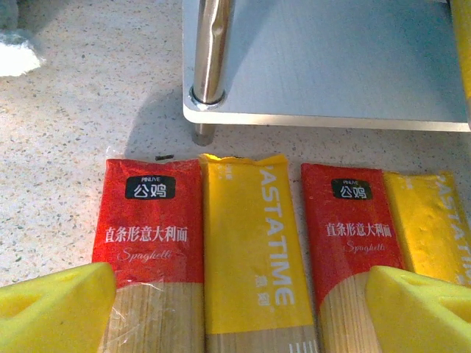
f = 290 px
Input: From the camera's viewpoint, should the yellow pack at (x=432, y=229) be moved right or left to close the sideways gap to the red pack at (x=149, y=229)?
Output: Left
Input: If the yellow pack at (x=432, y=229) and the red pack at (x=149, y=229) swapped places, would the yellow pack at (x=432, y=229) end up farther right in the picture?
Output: No
